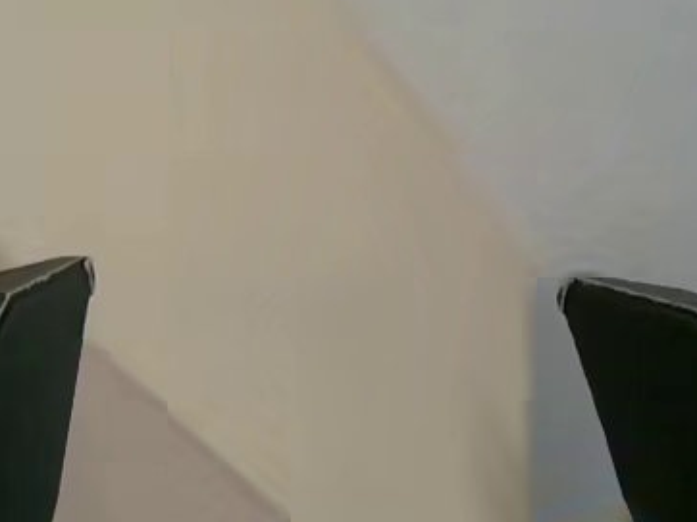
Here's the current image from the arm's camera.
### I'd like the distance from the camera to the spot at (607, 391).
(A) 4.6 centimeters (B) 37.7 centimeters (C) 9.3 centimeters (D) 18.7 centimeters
C

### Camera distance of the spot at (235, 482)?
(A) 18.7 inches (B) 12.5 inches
B

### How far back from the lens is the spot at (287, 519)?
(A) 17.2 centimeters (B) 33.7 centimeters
B

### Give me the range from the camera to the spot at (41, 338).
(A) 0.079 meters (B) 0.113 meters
A

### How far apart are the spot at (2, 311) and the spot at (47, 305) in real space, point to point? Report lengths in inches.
0.4 inches

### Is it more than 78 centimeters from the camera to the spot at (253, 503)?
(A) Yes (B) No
B

